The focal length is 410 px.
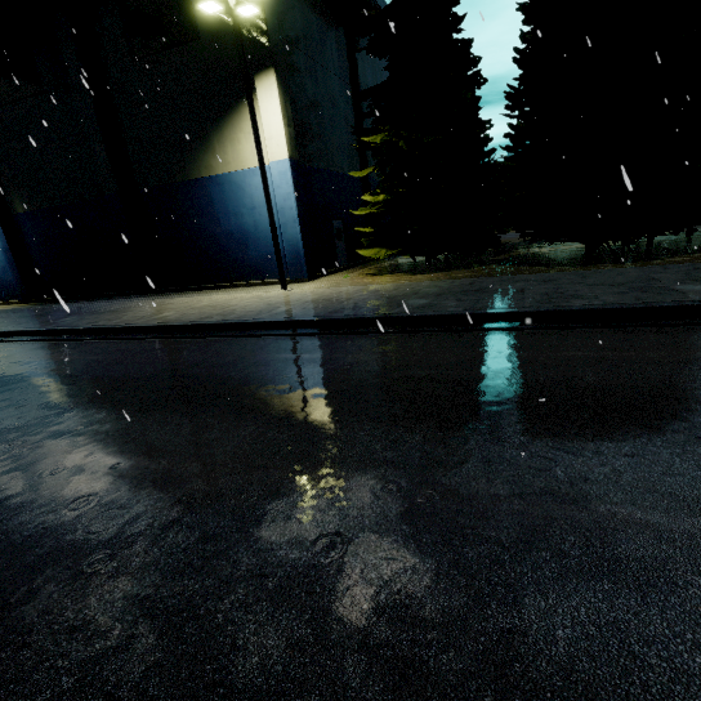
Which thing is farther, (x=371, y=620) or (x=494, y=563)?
(x=494, y=563)

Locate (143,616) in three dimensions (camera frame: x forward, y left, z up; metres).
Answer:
(2.54, 1.28, -1.66)

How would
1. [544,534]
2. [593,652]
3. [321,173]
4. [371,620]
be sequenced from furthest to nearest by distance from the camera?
[321,173]
[544,534]
[371,620]
[593,652]

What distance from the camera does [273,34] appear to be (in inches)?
690

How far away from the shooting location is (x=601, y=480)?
314 centimetres

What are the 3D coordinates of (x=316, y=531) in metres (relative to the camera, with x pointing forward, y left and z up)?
(3.06, 0.25, -1.37)

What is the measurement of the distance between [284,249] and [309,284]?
2.61 metres

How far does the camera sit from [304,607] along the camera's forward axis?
2.42 m

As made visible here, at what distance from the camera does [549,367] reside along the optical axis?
5605 mm

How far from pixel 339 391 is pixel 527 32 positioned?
25.5 m

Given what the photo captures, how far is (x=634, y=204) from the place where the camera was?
13.9 meters

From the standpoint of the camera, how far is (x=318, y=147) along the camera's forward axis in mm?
21996

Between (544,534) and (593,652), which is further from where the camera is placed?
(544,534)

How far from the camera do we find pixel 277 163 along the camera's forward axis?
731 inches

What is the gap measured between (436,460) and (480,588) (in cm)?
146

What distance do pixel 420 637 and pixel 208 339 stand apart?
9.31m

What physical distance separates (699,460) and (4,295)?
122 feet

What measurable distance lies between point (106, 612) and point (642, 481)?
392 centimetres

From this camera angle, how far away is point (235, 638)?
2.29 m

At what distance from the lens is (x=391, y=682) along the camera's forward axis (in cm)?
192

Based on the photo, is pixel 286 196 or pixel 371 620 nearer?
pixel 371 620

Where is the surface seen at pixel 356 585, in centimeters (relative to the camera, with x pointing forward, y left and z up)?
(251, -4, -148)

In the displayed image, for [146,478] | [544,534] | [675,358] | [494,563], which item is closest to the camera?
[494,563]
